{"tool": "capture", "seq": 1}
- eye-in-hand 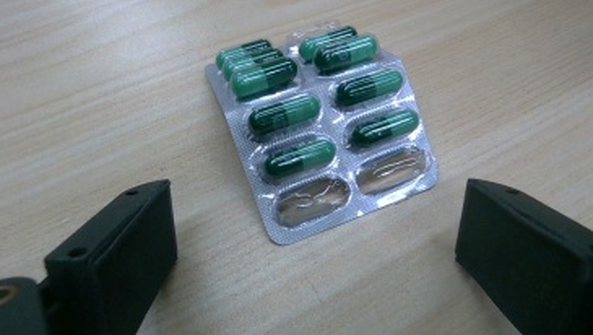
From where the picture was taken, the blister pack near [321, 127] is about 4.2 inches away.
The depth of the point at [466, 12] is 6.3 inches.
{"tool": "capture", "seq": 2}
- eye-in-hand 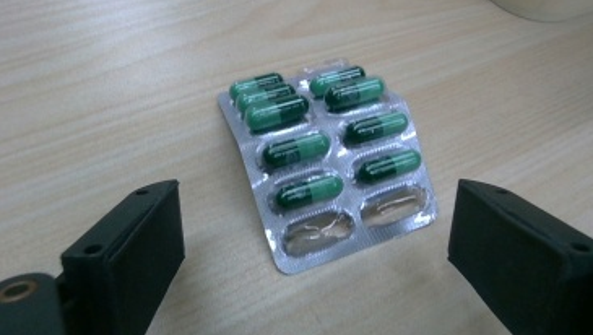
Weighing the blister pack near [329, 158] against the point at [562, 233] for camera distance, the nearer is the point at [562, 233].
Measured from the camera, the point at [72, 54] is 5.9 inches away.
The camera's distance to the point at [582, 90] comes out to 6.3 inches.
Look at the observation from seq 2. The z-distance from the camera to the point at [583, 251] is 2.5 inches.
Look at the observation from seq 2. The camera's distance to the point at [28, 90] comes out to 5.4 inches.
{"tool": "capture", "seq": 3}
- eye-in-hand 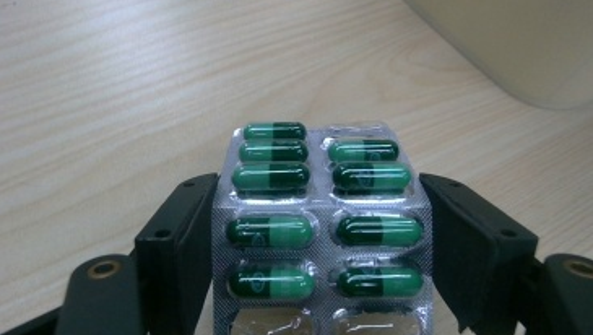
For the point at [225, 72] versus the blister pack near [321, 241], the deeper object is the point at [225, 72].
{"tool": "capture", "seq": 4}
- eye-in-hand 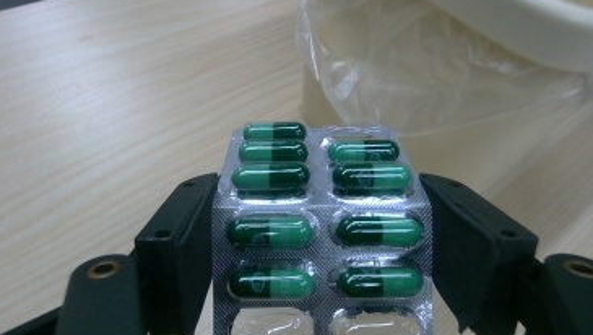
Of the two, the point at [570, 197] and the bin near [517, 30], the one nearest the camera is the bin near [517, 30].
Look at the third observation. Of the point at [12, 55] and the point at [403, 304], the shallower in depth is the point at [403, 304].
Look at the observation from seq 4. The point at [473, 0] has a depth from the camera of 4.9 inches.
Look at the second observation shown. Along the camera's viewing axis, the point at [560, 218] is 4.9 inches out.
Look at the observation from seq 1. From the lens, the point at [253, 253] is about 4.0 inches away.
